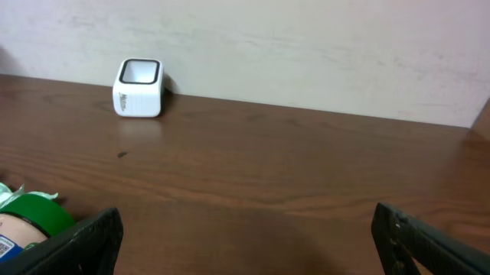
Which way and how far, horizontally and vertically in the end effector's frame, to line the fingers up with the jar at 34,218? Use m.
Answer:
Left: 0.175m; down: 0.077m
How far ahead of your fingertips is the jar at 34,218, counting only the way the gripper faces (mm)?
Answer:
86mm
